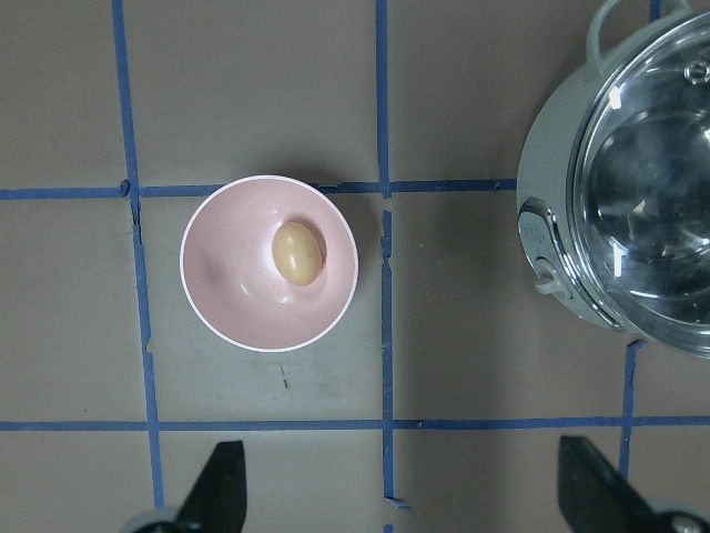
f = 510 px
Query: Find the pot. Give the pixel, then the depth in centimeters. Not visible? Then just say "unknown".
Result: (544, 222), 38.5 cm
Query: Point to a bowl, then give the depth in centimeters. Not visible? Then just say "unknown".
Result: (233, 289), 48.4 cm
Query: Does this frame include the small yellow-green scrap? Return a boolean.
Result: False
Query: Where along the depth axis is the spot at pixel (421, 183), counting from the camera?
Result: 48.1 cm.
